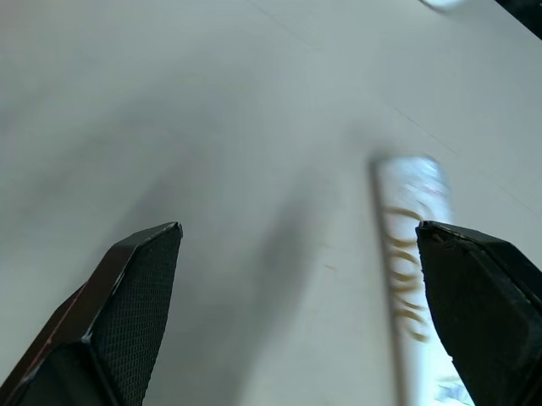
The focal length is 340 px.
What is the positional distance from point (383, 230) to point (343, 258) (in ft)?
0.121

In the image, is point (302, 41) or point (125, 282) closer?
point (125, 282)

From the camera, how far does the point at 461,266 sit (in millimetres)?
76

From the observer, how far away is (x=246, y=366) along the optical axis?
0.436ft

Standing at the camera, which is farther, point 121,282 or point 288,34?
point 288,34

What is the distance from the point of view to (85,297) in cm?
6.1

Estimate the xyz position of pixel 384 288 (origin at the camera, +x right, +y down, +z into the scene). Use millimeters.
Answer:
(66, 48, 184)

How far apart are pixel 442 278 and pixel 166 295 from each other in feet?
0.234

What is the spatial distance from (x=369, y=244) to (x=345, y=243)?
0.017 metres

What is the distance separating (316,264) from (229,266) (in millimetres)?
48

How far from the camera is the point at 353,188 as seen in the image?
0.685ft

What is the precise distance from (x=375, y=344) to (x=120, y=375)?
0.136m

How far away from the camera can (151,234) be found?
0.274 ft

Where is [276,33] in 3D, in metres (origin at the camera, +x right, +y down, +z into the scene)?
(0.008, -0.129, 0.251)

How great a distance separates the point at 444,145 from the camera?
0.279 m

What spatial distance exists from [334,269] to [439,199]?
0.309ft

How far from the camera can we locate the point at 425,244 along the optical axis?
9.4cm

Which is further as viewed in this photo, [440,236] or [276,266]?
[276,266]

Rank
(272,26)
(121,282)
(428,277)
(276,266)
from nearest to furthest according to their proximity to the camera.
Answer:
(121,282), (428,277), (276,266), (272,26)

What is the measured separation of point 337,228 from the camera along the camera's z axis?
190 mm

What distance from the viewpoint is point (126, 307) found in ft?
0.214

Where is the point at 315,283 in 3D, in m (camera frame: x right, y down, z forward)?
(0.025, 0.041, 0.168)

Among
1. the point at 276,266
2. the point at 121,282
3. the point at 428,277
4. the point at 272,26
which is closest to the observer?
the point at 121,282
